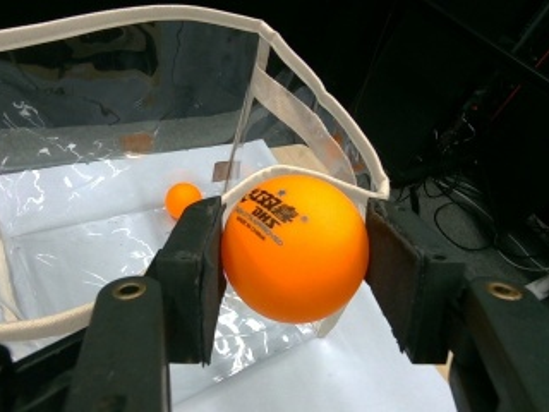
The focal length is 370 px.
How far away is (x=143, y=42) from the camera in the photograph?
0.915 feet

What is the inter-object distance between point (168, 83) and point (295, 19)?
97.8 cm

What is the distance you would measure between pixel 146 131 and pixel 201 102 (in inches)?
2.43

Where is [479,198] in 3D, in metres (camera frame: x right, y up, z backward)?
(0.947, 0.036, -1.744)

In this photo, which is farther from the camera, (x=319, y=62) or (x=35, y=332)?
(x=319, y=62)

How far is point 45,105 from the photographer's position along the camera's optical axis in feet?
0.902

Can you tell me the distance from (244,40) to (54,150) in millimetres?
193

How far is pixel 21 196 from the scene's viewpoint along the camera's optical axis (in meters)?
0.348

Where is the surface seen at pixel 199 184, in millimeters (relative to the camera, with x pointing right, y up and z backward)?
(-91, 26, -451)

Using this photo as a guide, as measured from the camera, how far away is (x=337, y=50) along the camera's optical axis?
128.2 cm

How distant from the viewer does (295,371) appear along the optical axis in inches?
13.12

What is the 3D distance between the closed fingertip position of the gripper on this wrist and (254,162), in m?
0.408

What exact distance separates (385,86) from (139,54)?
1247 mm

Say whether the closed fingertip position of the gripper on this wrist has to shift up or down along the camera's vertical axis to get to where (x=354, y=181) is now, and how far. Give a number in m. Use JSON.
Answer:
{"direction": "up", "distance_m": 0.024}

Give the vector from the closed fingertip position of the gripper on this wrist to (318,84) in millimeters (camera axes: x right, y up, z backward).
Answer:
(25, 91, -149)

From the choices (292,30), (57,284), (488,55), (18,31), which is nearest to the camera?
(18,31)

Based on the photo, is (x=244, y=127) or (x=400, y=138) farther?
(x=400, y=138)

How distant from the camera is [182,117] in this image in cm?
35.9

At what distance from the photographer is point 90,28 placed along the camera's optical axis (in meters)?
0.240

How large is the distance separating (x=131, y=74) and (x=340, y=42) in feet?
3.661

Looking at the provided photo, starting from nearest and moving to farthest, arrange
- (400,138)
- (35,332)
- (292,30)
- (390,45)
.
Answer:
(35,332), (292,30), (390,45), (400,138)

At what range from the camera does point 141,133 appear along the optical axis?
0.357m

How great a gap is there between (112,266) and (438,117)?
137.4 centimetres

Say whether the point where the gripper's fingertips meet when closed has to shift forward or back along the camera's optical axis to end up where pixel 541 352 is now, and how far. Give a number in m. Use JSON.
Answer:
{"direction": "back", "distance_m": 0.060}

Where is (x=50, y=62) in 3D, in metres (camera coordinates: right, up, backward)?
(-0.152, 0.098, -0.248)

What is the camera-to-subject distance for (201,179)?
0.455 metres

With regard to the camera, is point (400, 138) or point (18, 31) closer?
point (18, 31)
